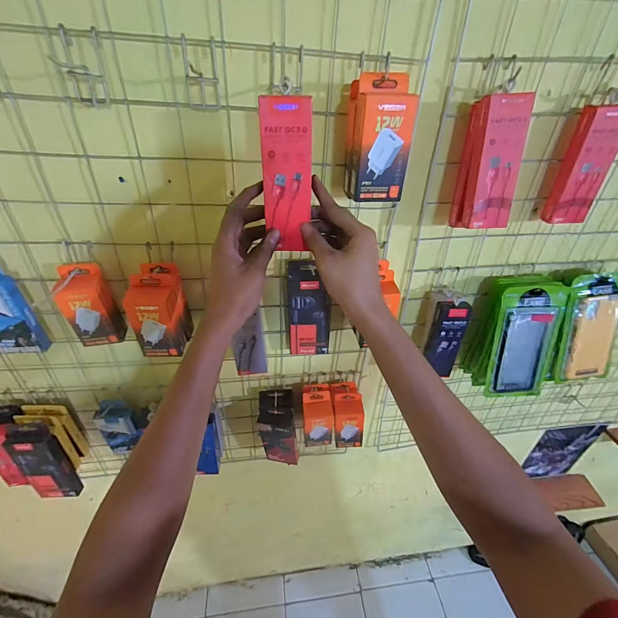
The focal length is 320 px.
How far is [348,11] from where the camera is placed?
348mm

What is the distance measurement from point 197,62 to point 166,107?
0.060 meters

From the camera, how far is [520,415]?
2.777 feet

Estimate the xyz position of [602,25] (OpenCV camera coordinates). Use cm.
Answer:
(35.0, -33.7, 38.1)

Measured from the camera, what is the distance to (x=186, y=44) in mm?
341

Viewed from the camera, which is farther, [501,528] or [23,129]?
[23,129]

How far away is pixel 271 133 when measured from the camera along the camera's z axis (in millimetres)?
315

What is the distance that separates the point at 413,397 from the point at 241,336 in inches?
10.64

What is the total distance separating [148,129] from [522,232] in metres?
0.572

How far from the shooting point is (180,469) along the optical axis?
32.2 cm

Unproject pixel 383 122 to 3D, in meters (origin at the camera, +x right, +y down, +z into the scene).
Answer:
(0.077, -0.194, 0.333)

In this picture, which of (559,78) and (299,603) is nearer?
(559,78)

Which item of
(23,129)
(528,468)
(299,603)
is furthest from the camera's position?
(299,603)

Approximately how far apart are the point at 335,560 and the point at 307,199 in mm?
1434

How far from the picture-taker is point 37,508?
1.160 metres

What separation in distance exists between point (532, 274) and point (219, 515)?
1.020 meters

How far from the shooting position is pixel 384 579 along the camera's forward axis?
128.4 centimetres

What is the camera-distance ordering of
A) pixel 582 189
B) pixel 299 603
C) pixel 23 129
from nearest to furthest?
pixel 23 129
pixel 582 189
pixel 299 603

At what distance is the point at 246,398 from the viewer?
2.213 ft

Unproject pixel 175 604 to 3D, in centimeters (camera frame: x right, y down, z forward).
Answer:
(-48.6, 107.8, 116.8)

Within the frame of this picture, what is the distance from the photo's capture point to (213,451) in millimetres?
637

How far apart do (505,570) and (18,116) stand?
2.226 ft

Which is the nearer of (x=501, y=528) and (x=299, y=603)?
(x=501, y=528)
